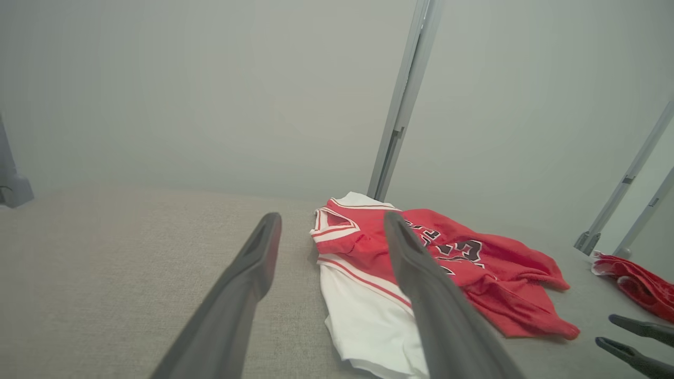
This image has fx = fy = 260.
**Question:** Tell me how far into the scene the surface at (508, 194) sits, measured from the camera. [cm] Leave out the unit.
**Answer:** 90.4

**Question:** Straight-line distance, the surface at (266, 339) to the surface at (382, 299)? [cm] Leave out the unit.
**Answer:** 11.5

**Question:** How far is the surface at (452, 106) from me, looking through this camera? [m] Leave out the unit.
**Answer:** 0.749

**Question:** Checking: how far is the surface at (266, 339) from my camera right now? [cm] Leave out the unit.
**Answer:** 22.0

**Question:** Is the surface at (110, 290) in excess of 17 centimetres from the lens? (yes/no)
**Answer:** yes

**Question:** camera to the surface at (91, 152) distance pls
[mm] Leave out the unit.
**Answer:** 609

